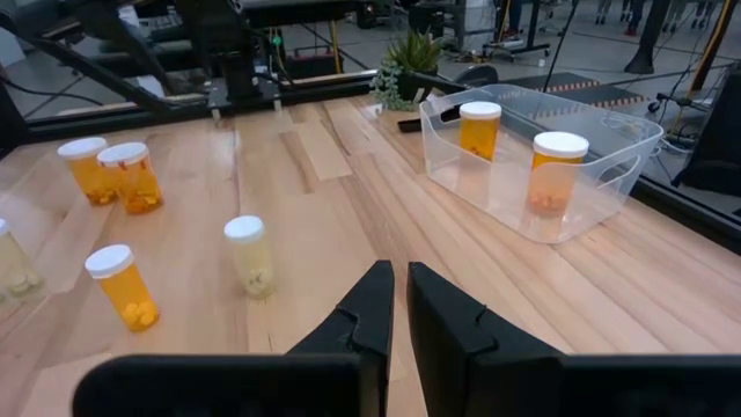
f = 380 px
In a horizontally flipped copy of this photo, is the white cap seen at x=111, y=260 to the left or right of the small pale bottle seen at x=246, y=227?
right

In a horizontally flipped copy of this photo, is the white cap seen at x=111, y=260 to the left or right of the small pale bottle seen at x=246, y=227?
right

